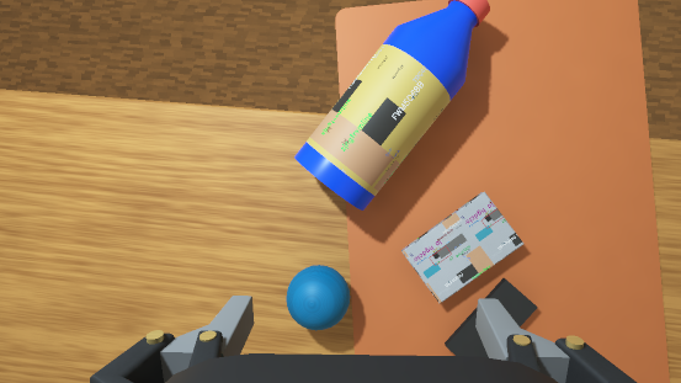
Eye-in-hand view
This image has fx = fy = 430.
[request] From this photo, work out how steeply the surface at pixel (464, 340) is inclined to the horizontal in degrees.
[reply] Roughly 0 deg
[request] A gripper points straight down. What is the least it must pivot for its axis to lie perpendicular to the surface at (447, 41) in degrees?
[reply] Roughly 34 deg
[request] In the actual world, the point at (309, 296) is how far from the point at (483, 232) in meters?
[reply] Roughly 0.145 metres
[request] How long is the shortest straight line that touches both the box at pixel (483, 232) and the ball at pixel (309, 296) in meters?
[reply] Roughly 0.051 metres
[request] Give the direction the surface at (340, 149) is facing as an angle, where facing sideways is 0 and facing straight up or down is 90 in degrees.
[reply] Roughly 84 deg
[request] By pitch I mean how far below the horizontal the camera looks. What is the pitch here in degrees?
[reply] Roughly 81 deg
